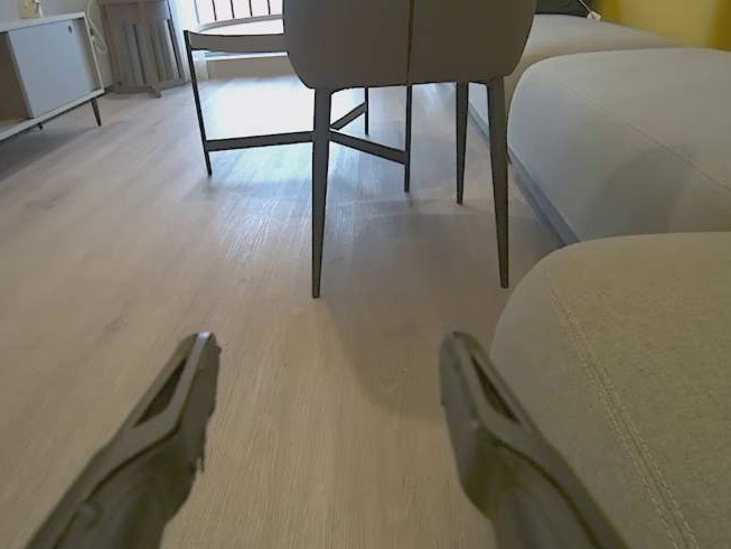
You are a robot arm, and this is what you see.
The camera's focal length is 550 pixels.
What's the camera depth reading for pixel (86, 40)?
~252 cm
Which has the larger distance to the camera, pixel (649, 29) or pixel (593, 364)?
pixel (649, 29)
Where along the depth axis is pixel (209, 173), counting from the camera?
~190 cm
Is pixel (177, 199) or pixel (234, 495) the nearer one?
pixel (234, 495)
Pixel (663, 28) is how far from the camera?
~188 cm
